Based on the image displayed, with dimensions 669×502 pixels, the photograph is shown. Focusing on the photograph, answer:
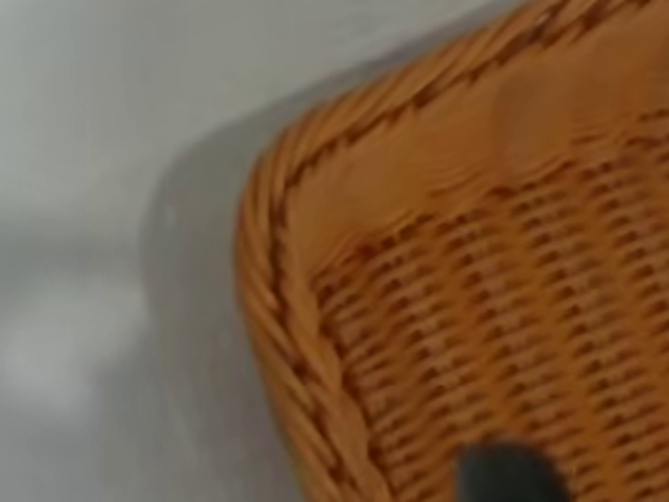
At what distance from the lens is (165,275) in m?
0.40

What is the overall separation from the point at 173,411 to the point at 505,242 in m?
0.10

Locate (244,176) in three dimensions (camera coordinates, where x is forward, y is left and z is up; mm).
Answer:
(410, 24, 20)

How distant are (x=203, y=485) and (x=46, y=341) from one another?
0.179 ft

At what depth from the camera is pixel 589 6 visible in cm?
35.6

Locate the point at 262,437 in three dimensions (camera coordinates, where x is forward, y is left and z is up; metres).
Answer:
(0.403, 0.019, -0.048)

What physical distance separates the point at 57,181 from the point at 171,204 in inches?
1.19

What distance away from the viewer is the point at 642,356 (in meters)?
0.43

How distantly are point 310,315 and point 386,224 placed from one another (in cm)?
8.8

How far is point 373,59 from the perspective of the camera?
0.43m

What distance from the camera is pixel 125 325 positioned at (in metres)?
0.40

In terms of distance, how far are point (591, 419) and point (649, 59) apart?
0.10 metres

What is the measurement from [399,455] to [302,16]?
121 mm

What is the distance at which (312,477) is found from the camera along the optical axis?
0.33 metres

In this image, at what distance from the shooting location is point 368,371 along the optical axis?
0.41 metres

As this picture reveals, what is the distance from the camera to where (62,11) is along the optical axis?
404 millimetres

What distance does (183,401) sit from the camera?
0.40 meters

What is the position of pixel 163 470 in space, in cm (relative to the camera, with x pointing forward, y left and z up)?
(39.5, 4.4, -5.6)
